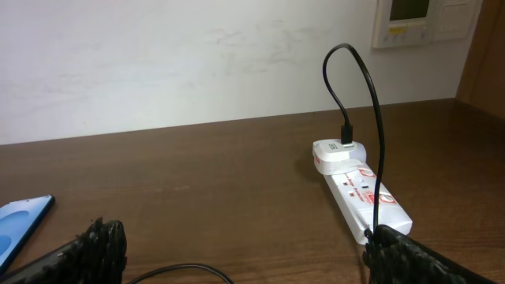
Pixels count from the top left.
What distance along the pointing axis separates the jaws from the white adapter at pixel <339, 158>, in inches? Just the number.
9.6

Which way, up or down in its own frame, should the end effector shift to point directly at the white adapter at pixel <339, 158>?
down

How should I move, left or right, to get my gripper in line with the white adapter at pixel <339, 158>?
right

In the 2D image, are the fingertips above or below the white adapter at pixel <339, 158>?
below

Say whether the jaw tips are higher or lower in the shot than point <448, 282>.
higher

